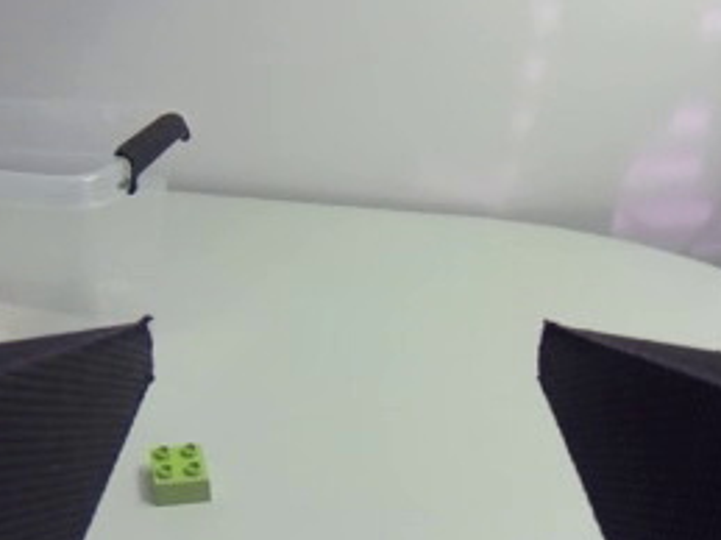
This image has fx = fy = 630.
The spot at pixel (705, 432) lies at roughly 7 centimetres from the camera.
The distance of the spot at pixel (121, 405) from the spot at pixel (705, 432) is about 9 centimetres.
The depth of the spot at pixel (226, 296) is 57 centimetres.
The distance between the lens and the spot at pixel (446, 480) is 38 centimetres.
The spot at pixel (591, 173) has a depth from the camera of 79 centimetres.
